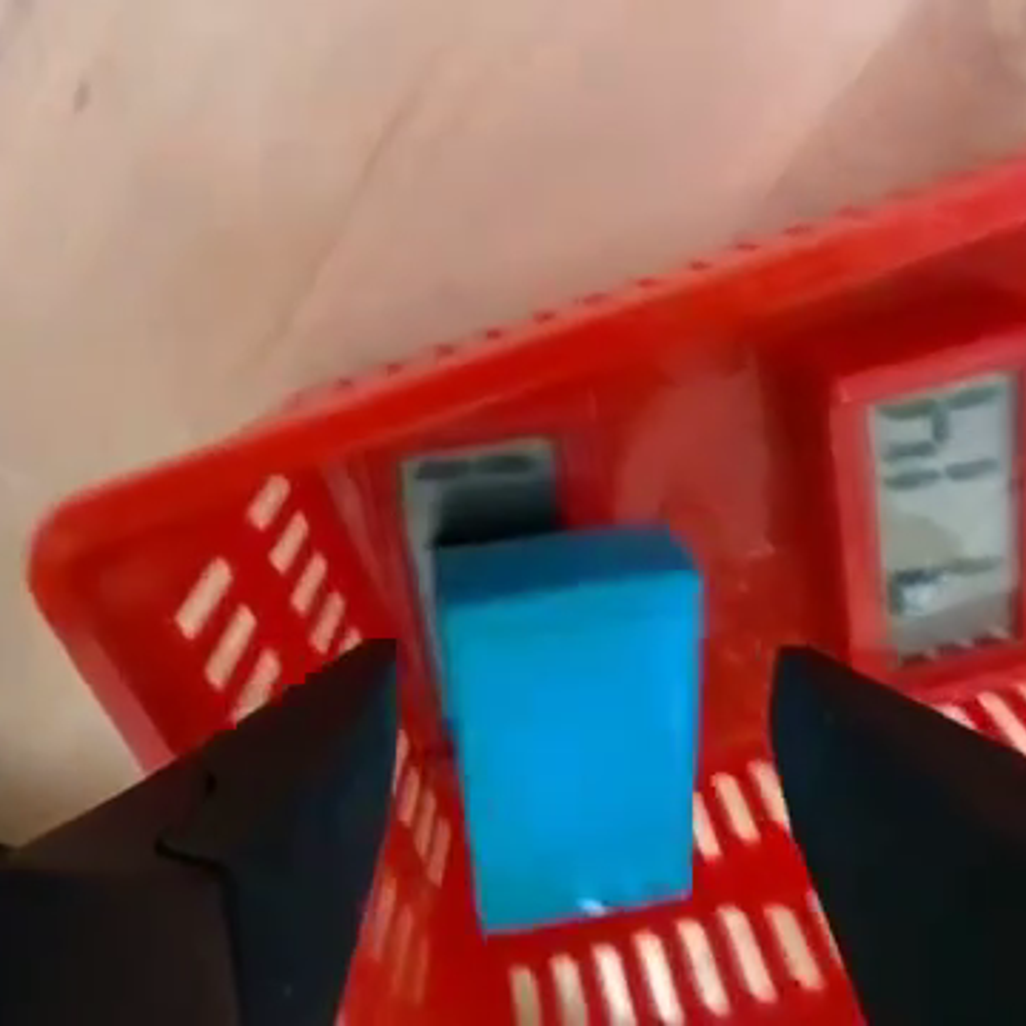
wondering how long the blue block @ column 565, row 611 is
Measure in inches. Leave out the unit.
2.4
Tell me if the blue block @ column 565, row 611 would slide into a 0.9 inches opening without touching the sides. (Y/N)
N
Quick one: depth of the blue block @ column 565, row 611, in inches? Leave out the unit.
4.9
